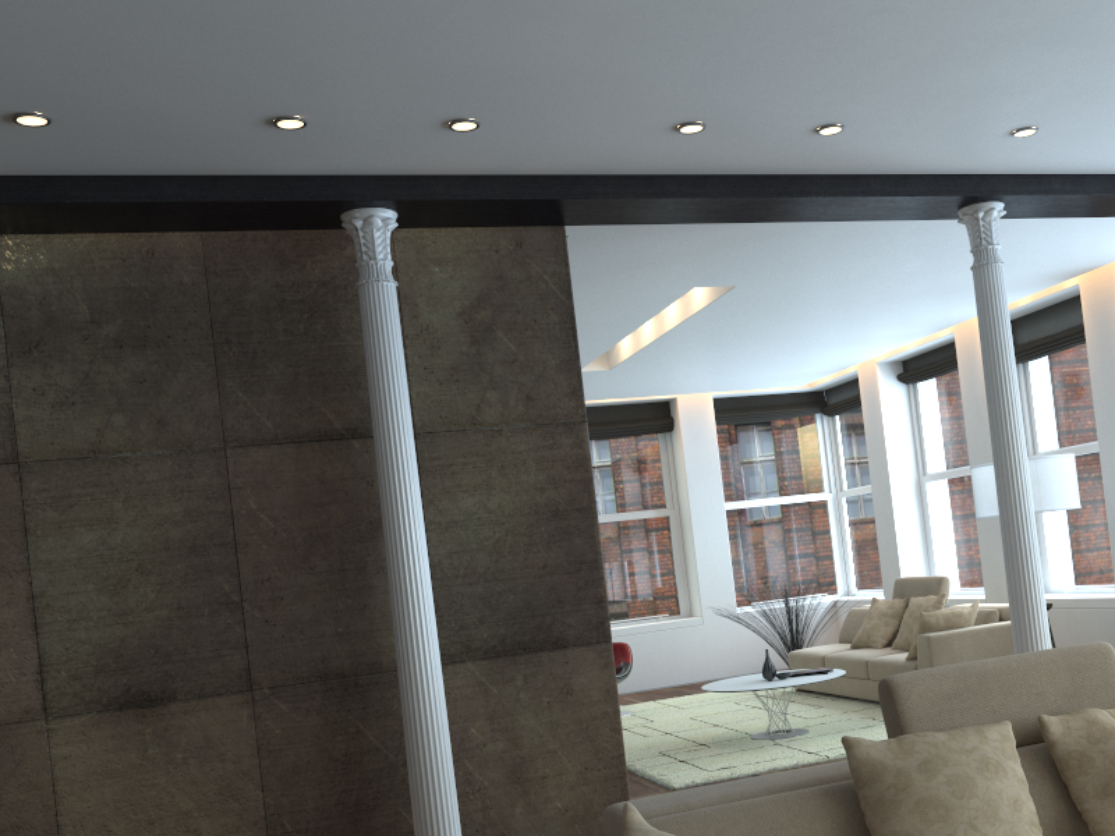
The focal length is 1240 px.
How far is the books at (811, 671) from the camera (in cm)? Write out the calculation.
Edges: (786, 673), (831, 671)
True size ≈ 32.0 cm
Apparent size = √((831 - 786)² + (673 - 671)²) = 45 px
Depth = focal length × true size / apparent size = 1240 × 32.0 / 45 = 881.8 cm
